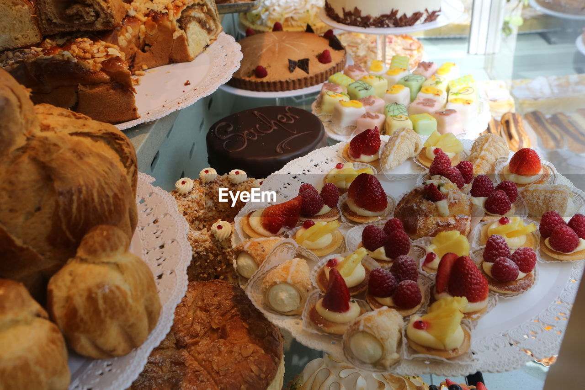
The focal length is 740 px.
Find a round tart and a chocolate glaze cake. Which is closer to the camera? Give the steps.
Round tart: pixel (279, 62), depth ≈ 148.9 cm
Chocolate glaze cake: pixel (263, 139), depth ≈ 120.9 cm
Comparison: 120.9 < 148.9
Closer: chocolate glaze cake
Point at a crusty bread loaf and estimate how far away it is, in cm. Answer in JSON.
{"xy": [103, 296], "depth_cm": 64.8}
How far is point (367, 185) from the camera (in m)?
0.94
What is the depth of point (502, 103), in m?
1.54
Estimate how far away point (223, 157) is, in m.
1.19
